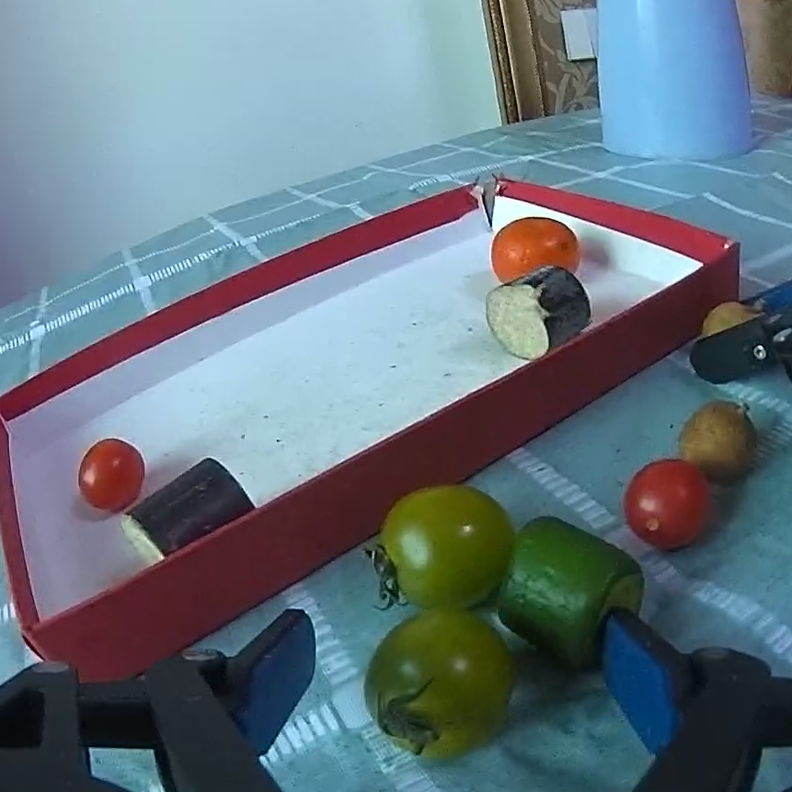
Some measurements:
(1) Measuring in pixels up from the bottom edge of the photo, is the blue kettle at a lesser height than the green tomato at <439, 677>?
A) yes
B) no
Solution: B
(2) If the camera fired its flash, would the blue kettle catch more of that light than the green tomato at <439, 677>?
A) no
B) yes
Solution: A
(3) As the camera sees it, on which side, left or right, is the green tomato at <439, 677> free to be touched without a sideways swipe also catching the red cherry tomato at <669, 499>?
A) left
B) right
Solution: A
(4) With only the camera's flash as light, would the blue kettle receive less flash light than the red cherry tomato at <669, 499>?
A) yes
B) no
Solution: A
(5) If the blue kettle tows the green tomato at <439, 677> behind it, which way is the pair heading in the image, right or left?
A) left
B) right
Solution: B
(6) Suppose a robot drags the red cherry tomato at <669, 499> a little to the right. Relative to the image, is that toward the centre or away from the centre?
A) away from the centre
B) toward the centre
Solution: A
